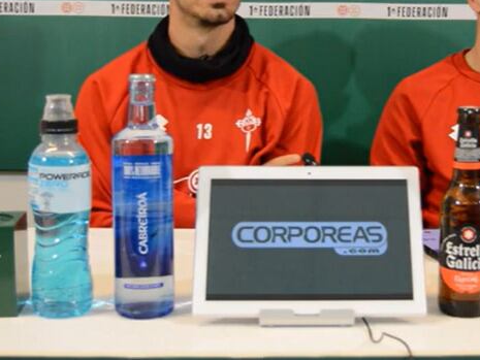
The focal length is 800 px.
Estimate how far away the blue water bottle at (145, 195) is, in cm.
103.6
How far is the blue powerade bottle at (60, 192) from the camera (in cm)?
105.3
